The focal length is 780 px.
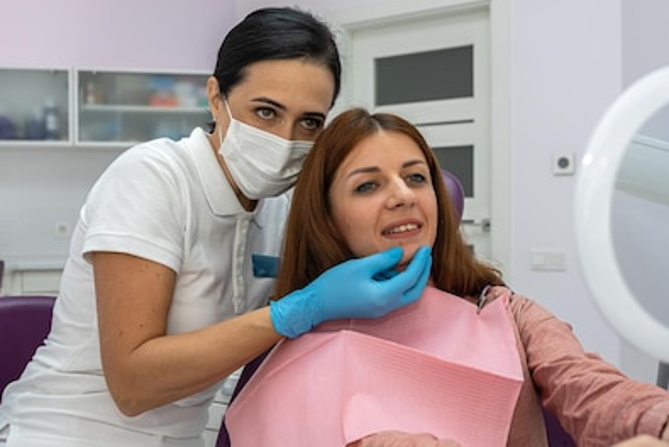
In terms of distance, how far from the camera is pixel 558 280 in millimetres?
3753

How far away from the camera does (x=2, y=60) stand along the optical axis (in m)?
4.50

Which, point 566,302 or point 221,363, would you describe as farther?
point 566,302

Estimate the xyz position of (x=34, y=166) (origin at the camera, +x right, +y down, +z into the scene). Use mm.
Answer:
(-1747, -329, 4543)

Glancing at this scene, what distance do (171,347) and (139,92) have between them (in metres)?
3.58

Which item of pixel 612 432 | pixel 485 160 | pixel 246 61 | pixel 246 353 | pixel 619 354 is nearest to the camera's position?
pixel 612 432

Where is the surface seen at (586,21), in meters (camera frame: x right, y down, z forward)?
(1.18, -0.95, 3.70)

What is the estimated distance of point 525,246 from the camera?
384 centimetres

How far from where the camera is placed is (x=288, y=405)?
3.55 ft

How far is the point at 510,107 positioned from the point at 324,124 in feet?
8.83

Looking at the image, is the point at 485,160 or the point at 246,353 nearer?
the point at 246,353

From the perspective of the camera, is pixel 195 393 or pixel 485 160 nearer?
pixel 195 393

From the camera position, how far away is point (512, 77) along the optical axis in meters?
3.91

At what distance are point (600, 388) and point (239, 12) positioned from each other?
13.9 ft

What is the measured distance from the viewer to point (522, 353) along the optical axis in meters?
1.19

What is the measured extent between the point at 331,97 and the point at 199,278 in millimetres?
399

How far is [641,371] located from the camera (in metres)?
1.89

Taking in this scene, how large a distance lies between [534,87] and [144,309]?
10.0 ft

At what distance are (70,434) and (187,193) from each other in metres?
0.44

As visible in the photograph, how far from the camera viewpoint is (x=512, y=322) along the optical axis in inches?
48.0

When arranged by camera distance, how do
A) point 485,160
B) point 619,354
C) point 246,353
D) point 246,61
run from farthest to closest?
point 485,160 > point 619,354 > point 246,61 > point 246,353

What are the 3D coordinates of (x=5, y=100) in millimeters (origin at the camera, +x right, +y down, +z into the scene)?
(-1828, -681, 4347)

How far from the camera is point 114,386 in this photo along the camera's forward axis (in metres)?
1.19
